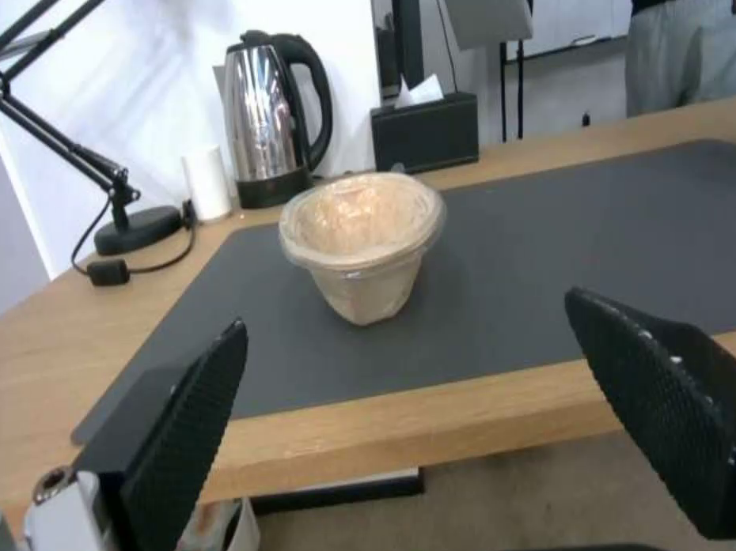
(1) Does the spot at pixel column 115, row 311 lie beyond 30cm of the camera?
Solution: Yes
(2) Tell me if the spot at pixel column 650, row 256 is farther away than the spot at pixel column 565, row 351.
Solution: Yes
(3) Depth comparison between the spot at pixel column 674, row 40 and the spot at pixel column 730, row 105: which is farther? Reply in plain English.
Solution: From the camera's viewpoint, the farther of the spot at pixel column 674, row 40 and the spot at pixel column 730, row 105 is the spot at pixel column 674, row 40.
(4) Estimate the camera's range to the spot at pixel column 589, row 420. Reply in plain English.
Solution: In this image, the depth of the spot at pixel column 589, row 420 is roughly 22cm.
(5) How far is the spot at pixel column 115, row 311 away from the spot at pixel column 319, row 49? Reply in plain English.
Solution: The spot at pixel column 319, row 49 lies at a distance from the spot at pixel column 115, row 311 of about 54cm.
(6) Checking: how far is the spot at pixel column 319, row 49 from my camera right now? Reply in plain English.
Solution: Seen from the camera, the spot at pixel column 319, row 49 lies at a depth of 78cm.
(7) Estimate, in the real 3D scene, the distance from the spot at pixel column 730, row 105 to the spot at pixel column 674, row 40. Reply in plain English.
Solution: The spot at pixel column 730, row 105 and the spot at pixel column 674, row 40 are 30cm apart.
